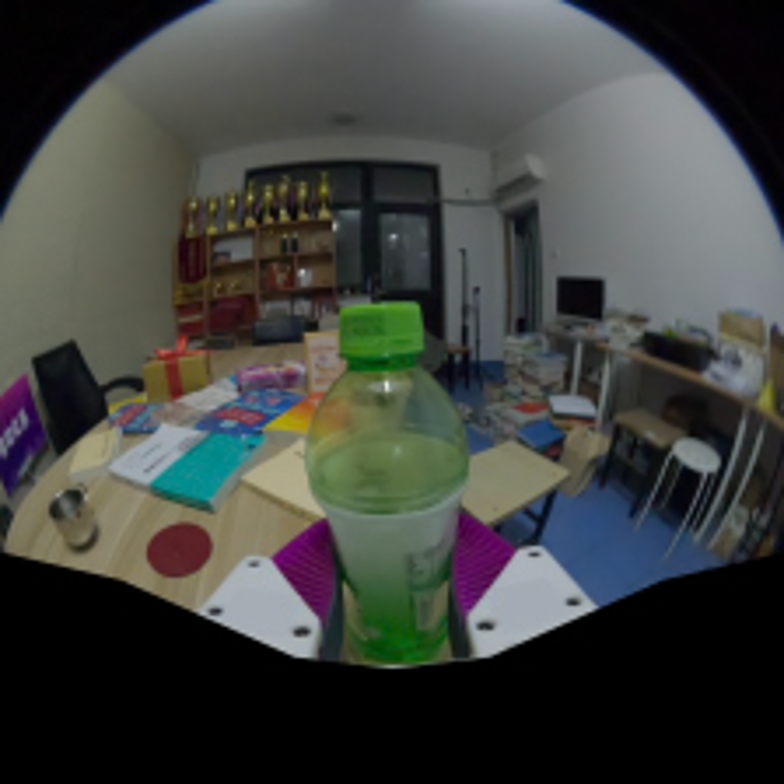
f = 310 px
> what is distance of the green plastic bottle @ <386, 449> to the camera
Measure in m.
approximately 0.084m
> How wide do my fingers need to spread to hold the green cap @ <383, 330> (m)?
approximately 0.015m
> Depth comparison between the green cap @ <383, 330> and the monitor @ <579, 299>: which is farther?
the monitor
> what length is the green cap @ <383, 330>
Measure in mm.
approximately 24mm
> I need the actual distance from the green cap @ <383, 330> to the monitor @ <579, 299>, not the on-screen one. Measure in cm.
approximately 258.0cm
